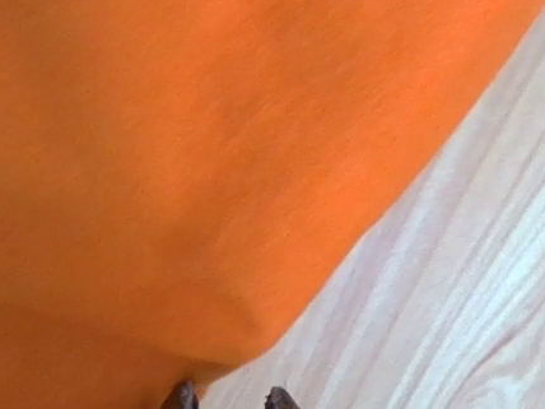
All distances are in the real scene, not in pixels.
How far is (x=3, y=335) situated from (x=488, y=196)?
0.109 meters

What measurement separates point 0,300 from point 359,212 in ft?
0.252

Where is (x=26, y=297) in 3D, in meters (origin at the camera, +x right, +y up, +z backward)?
(-0.051, -0.019, -0.169)

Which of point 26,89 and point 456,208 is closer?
point 26,89

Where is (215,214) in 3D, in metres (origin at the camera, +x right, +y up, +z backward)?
(-0.012, -0.002, -0.167)

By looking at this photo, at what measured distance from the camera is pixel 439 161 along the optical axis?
0.180 m

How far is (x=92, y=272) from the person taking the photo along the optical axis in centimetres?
16.9

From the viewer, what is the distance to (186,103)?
0.529 feet

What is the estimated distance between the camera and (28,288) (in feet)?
0.553

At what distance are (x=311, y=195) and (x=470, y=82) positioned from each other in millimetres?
39

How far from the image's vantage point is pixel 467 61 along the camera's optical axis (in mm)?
167

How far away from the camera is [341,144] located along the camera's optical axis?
165 millimetres

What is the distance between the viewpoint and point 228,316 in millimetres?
174

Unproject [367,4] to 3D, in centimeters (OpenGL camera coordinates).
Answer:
(1.7, 3.6, -15.8)

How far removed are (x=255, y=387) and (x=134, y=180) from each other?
2.31 inches

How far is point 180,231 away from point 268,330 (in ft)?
0.097

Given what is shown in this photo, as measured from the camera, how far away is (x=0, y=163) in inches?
6.25

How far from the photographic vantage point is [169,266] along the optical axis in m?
0.170

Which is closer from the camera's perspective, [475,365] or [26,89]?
[26,89]

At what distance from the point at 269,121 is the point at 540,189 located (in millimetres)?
66
